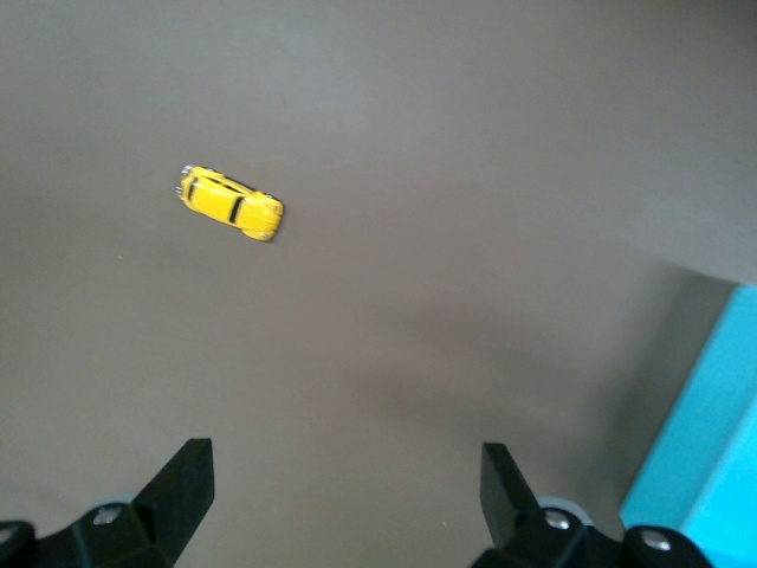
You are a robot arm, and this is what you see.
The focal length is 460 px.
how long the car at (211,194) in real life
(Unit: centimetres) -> Roughly 10.6 centimetres
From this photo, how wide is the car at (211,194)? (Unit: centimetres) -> Roughly 4.6 centimetres
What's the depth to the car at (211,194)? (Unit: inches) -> Roughly 17.9 inches
